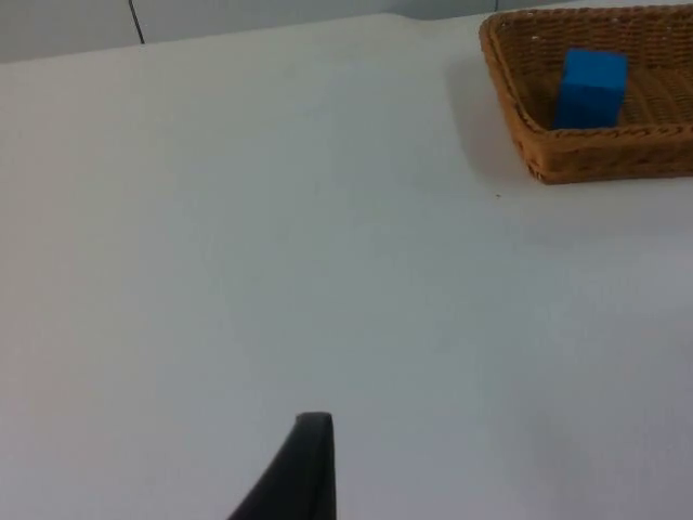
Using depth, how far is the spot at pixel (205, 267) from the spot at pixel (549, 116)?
330 mm
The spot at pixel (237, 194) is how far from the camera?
562 mm
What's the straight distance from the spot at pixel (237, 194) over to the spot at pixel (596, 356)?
309 mm
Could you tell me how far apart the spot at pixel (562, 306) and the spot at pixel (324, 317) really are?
170 mm
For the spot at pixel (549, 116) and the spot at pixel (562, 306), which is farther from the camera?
The spot at pixel (549, 116)
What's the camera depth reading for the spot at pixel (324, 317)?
475 mm
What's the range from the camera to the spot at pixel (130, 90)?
666 mm
